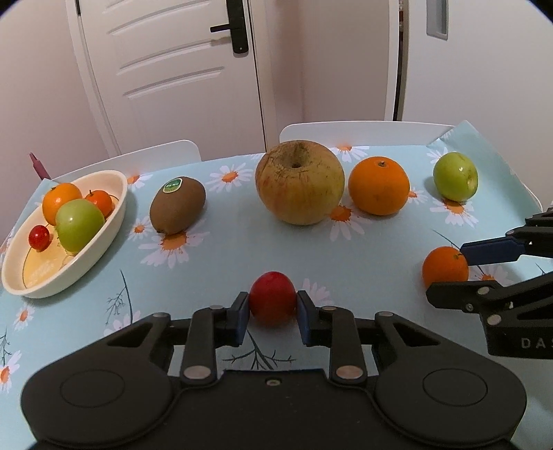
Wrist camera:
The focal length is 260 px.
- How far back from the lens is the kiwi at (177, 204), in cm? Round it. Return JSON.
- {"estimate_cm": 21}
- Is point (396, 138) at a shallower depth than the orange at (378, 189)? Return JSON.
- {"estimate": false}
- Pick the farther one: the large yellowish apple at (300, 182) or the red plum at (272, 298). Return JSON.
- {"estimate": "large yellowish apple"}
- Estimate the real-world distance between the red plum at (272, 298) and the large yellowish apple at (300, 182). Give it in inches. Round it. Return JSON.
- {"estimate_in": 3}
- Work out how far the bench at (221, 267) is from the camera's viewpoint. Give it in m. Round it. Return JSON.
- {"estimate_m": 0.20}
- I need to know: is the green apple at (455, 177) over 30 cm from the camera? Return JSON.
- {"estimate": false}
